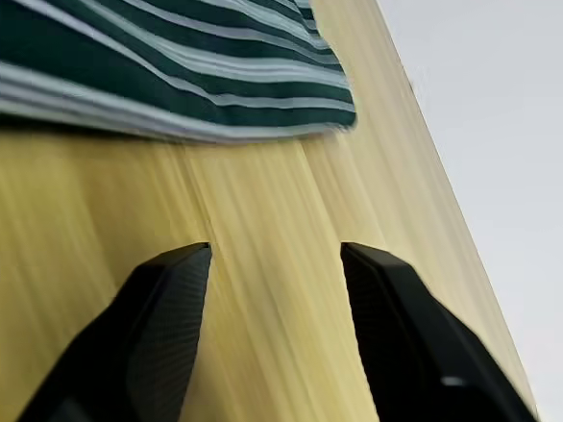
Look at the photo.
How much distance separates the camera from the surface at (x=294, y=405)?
The surface at (x=294, y=405) appears at a camera distance of 131 mm.
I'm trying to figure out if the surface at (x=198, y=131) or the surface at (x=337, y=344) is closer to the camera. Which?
Looking at the surface at (x=198, y=131) and the surface at (x=337, y=344), what sits nearer the lens is the surface at (x=198, y=131).
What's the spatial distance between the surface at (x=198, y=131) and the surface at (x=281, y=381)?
The real-world distance between the surface at (x=198, y=131) and the surface at (x=281, y=381) is approximately 119 mm.
